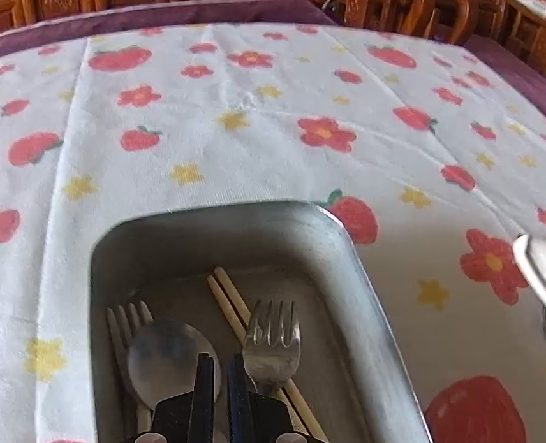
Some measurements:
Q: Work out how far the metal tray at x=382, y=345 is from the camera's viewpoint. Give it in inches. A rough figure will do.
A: 6
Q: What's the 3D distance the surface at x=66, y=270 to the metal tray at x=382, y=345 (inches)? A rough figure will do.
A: 7
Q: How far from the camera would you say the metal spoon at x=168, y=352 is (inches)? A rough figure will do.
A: 7
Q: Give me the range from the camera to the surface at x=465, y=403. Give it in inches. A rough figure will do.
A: 7
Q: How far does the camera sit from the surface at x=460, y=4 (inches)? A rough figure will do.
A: 28
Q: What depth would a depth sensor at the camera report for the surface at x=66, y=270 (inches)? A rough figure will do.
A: 8
